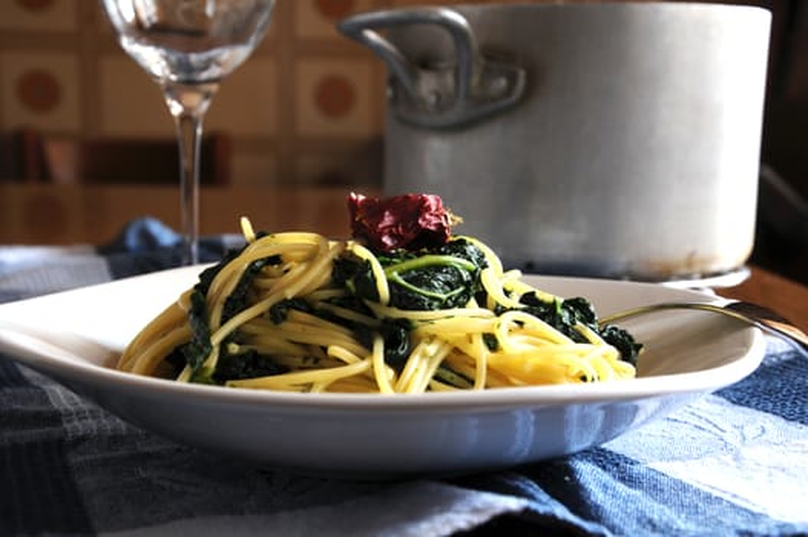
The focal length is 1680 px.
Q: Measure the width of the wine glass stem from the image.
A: 0.009 m
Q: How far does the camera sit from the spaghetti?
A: 0.548 m
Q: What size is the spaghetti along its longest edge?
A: 0.159 m
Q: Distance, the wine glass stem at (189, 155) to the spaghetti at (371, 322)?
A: 0.275 m
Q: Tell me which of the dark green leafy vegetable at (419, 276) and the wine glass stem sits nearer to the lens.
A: the dark green leafy vegetable
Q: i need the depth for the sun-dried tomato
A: 0.574 m
